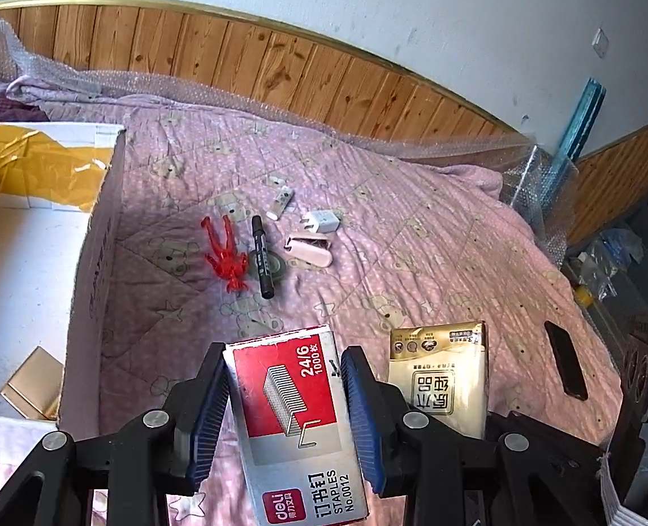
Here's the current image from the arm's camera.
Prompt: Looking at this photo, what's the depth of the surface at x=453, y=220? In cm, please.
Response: 74.5 centimetres

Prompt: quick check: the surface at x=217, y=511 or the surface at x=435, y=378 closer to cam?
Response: The surface at x=435, y=378

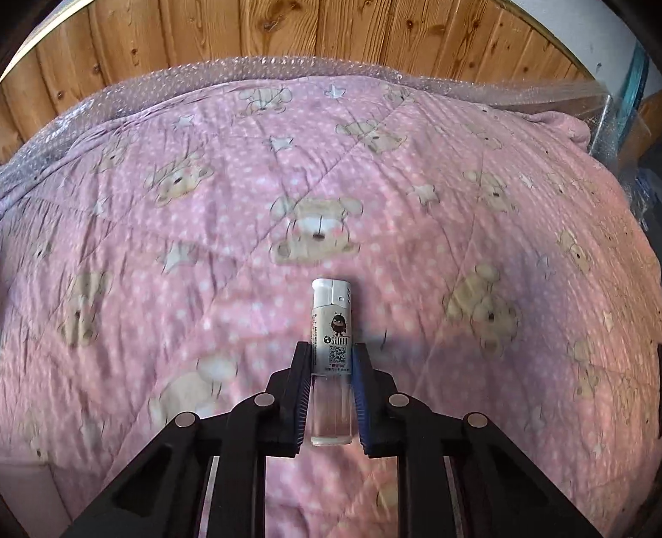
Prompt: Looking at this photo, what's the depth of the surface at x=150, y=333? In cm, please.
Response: 11.8 centimetres

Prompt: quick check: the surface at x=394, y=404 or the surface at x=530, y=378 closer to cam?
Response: The surface at x=394, y=404

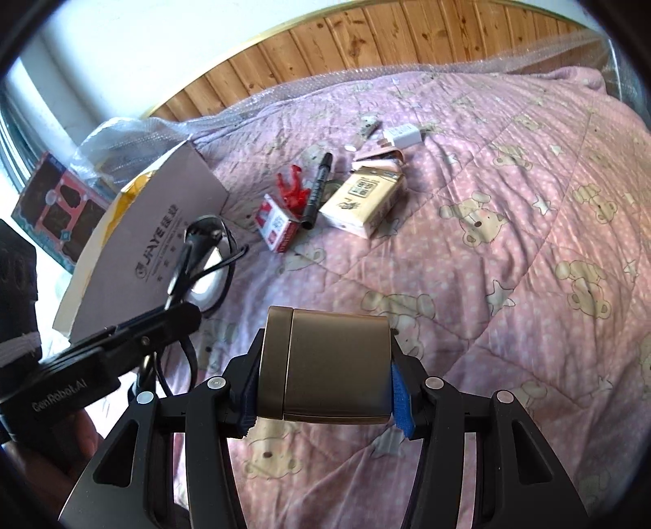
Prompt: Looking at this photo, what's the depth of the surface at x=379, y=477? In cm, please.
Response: 11.6 centimetres

